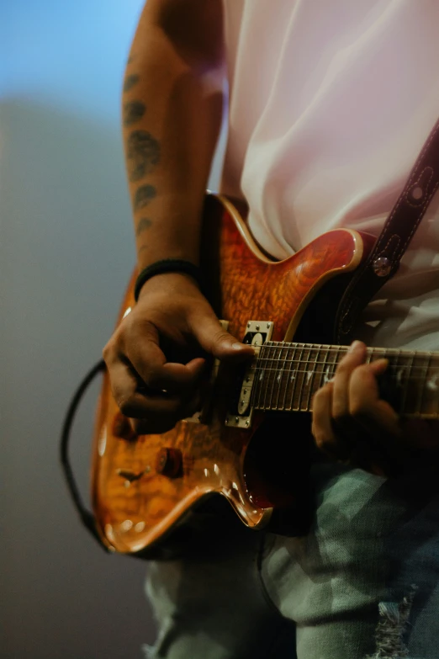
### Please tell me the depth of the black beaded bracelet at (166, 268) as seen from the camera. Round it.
34 inches

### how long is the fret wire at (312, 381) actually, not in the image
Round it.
2 inches

